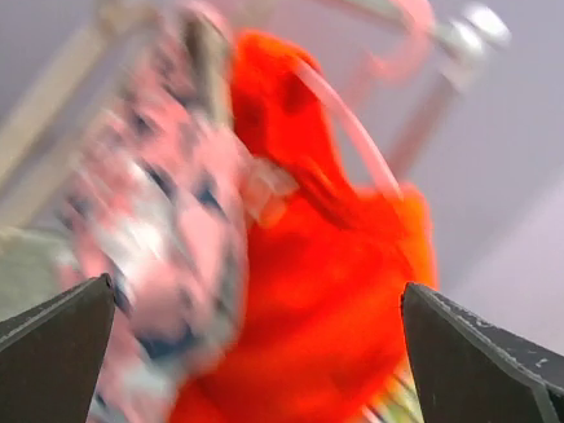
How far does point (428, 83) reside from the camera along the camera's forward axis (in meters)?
0.723

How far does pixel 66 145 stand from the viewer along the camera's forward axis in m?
0.703

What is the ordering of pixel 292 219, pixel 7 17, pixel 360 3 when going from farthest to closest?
1. pixel 7 17
2. pixel 292 219
3. pixel 360 3

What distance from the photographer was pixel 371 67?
0.448 m

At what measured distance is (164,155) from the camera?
388mm

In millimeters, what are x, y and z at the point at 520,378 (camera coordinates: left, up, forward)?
(-38, -27, 80)

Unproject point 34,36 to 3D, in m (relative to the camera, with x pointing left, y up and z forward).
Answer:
(0.288, 0.203, 0.589)

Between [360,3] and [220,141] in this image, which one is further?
[360,3]

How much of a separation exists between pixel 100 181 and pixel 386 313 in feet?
0.849

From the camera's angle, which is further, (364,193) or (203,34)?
(203,34)

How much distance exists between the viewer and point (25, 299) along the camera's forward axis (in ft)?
2.264

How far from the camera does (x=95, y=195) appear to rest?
0.416 meters

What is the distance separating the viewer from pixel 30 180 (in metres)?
0.730

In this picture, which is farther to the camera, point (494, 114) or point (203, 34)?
point (494, 114)

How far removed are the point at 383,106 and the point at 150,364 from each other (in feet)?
1.738

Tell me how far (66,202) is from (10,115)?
0.886 ft

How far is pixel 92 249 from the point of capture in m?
0.388

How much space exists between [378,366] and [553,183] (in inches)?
26.66

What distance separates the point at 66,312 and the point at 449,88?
43.3 centimetres

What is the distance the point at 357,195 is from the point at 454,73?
15.1 cm

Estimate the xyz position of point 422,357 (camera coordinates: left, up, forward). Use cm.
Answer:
(-3.6, -3.8, 12.9)

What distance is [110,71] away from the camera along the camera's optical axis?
642 mm

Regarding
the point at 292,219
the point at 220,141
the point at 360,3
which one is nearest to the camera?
the point at 220,141
